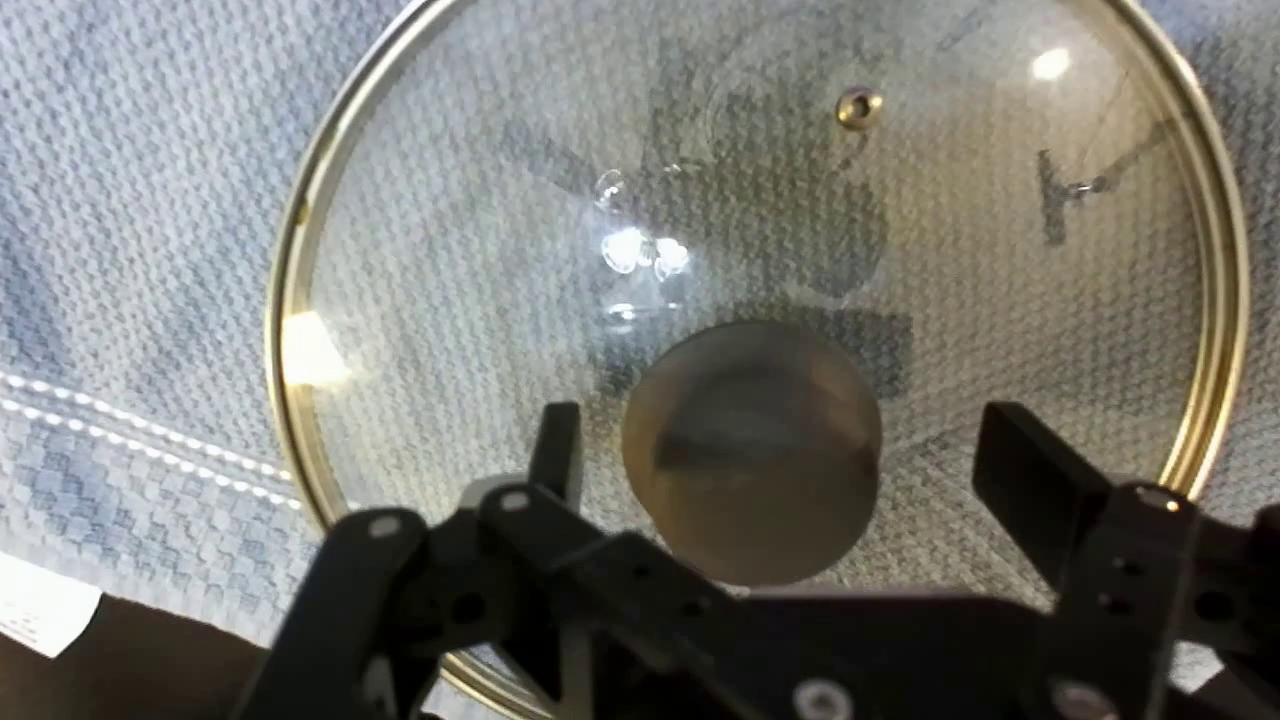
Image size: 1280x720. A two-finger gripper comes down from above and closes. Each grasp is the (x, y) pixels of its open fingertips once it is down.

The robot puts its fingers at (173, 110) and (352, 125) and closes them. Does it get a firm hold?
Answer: No

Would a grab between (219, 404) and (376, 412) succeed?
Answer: Yes

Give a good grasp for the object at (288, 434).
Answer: [[205, 346], [364, 366]]

